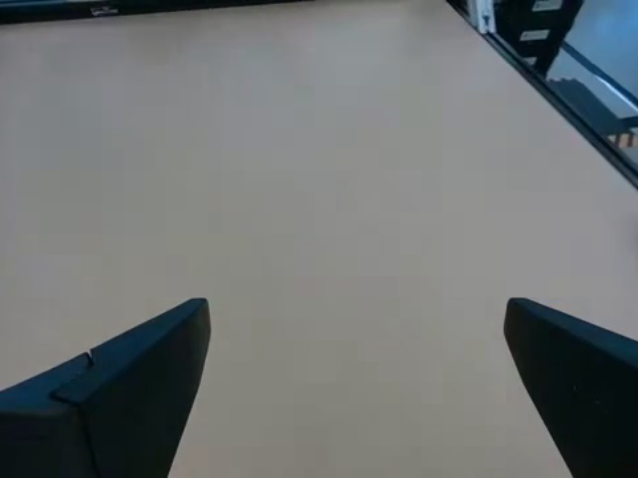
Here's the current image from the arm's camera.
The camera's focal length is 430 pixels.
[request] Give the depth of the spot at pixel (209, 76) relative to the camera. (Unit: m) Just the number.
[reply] 0.41
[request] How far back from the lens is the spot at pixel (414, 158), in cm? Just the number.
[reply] 35
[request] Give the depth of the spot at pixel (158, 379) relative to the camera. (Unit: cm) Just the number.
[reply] 8
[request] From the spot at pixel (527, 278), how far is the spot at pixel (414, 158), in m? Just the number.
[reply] 0.13
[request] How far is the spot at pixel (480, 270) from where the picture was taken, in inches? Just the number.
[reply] 11
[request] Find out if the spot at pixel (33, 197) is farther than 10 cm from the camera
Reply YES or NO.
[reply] YES.
